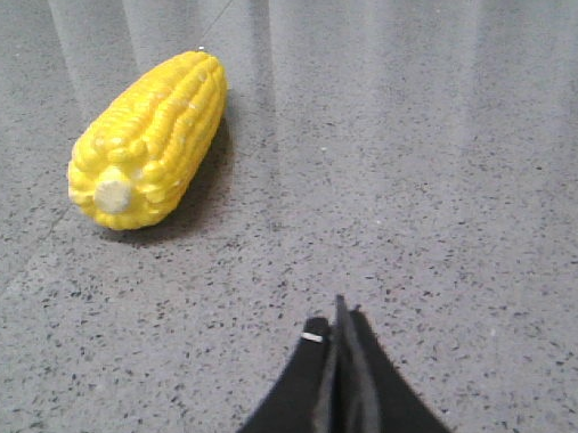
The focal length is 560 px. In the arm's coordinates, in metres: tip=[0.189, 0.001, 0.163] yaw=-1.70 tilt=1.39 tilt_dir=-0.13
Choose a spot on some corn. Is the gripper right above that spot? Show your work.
Corn: pixel (151, 138)
Going straight down, the gripper lands: below the picture
Error right in the picture ~ -0.077 m
Error up in the picture ~ 0.132 m
Picture right, in the arm's axes = (cos(yaw), sin(yaw)) = (cos(-1.70), sin(-1.70)) = (-0.129, -0.992)
Picture up, in the arm's axes = (-sin(yaw), cos(yaw)) = (0.992, -0.129)
Move = error right * picture right + error up * picture up = -0.077 * (-0.129, -0.992) + 0.132 * (0.992, -0.129) = (0.141, 0.059) m
Goal = tip + move = (0.189, 0.001) + (0.141, 0.059) = (0.330, 0.060) m
Distance to move = sqrt(0.141**2 + 0.059**2) = 0.153 m
Lined up (within 0.02 m)? 0.153 >= 0.02, so no
